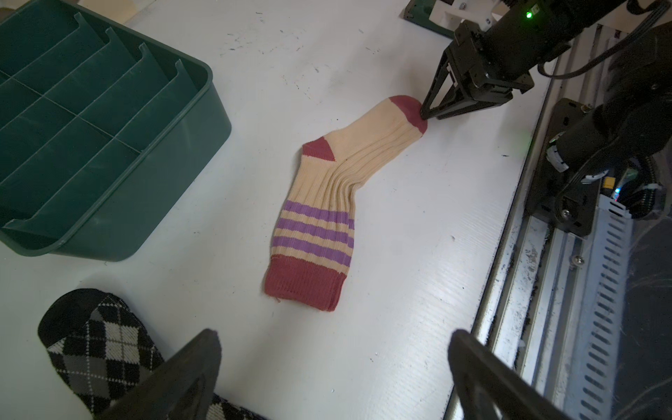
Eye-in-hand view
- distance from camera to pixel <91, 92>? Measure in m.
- Approx. 0.312 m
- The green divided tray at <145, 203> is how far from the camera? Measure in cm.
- Approx. 25.8 cm
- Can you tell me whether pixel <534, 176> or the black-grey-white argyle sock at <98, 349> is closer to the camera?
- The black-grey-white argyle sock at <98, 349>
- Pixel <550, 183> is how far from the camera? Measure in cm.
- Approx. 29.8 cm
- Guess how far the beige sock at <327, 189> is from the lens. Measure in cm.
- Approx. 30.4 cm
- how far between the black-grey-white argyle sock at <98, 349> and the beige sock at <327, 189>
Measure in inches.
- Approx. 11.1 in
